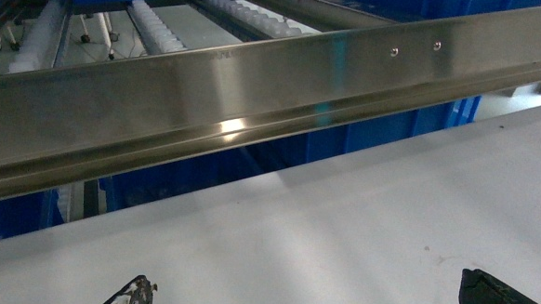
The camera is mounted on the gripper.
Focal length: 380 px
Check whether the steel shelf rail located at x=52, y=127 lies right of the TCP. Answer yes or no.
No.
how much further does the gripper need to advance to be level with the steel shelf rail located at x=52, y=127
About 20.7 cm along the axis.
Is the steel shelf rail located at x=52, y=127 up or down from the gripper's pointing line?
Move down.
